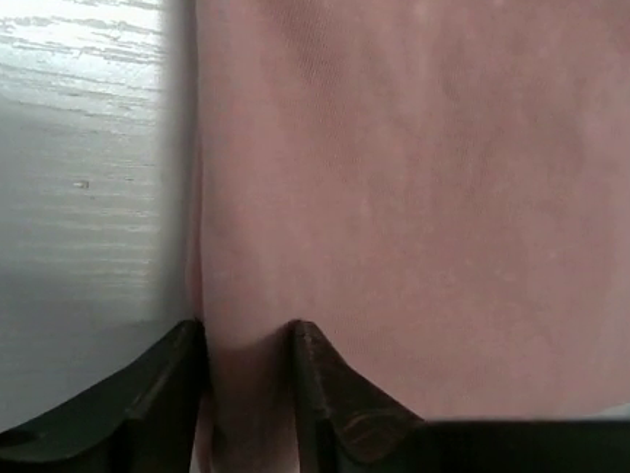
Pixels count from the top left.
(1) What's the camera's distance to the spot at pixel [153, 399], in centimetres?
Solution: roughly 8.8 centimetres
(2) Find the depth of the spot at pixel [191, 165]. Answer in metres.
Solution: roughly 0.138 metres
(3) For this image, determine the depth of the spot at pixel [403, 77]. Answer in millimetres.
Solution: roughly 158 millimetres
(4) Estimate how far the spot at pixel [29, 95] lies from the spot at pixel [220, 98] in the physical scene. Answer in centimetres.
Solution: roughly 4.1 centimetres
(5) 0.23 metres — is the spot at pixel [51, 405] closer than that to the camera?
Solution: yes
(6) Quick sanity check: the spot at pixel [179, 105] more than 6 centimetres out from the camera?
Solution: yes
